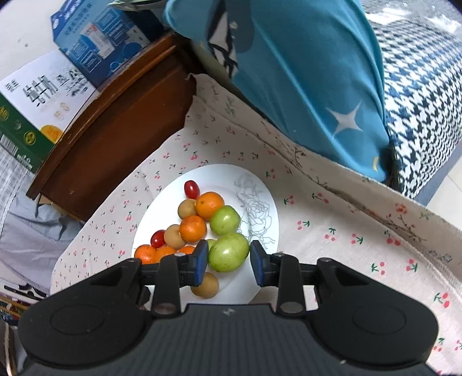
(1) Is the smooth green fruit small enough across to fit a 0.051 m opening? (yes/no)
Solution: yes
